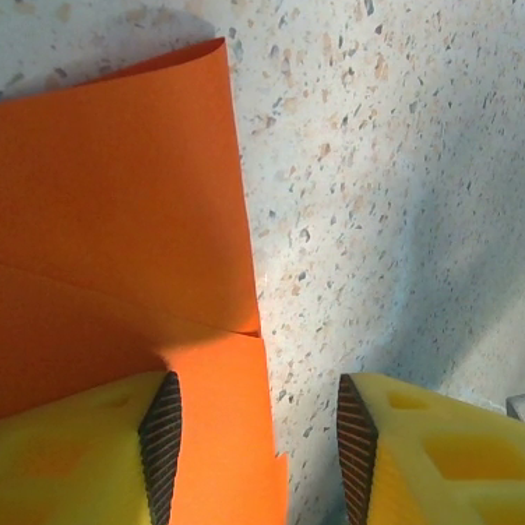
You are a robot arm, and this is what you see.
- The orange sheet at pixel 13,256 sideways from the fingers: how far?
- From here, 3.1 cm left.
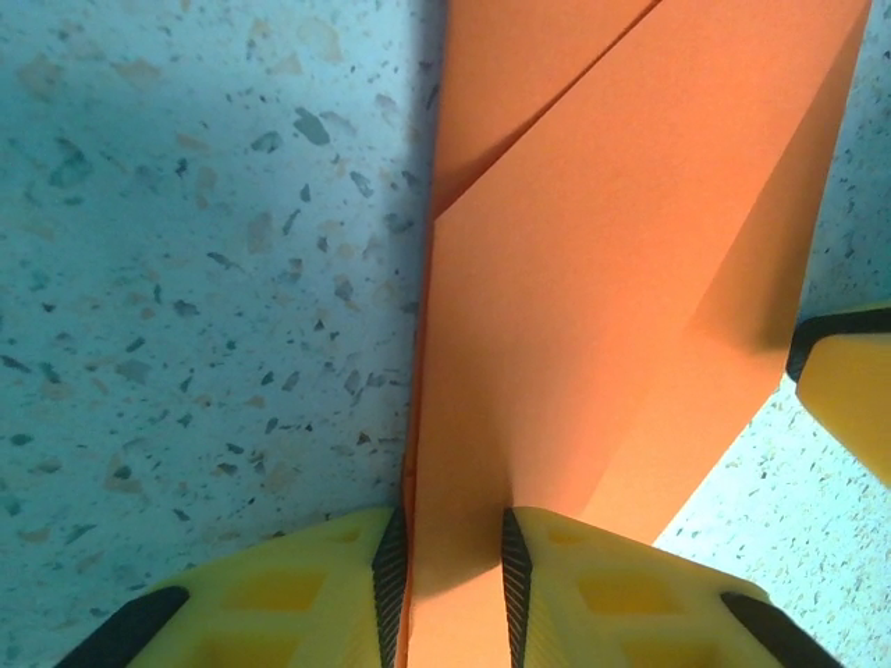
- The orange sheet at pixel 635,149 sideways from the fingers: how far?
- From here, 2.8 cm right.
